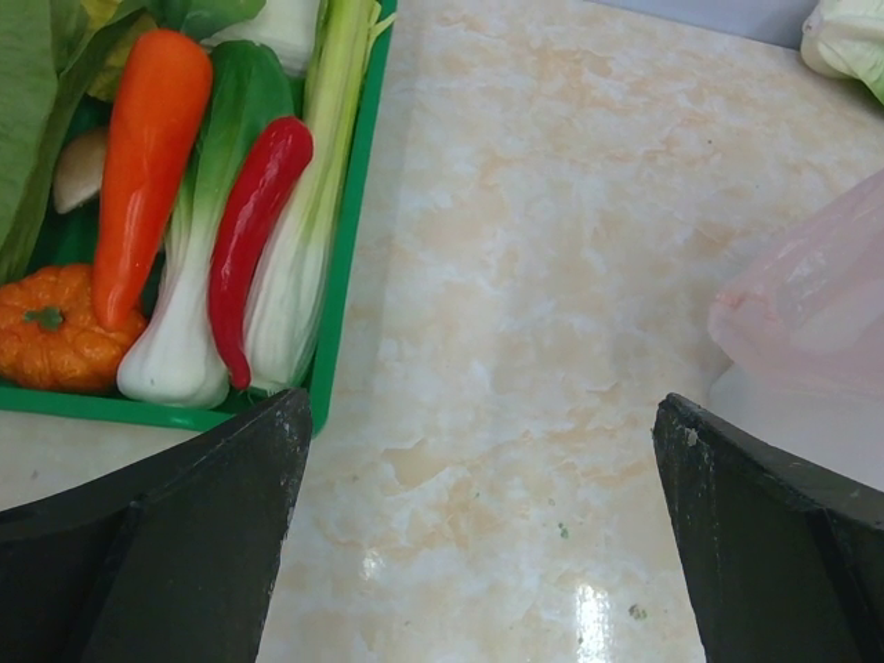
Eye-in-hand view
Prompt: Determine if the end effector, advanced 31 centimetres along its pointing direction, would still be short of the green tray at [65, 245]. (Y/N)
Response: N

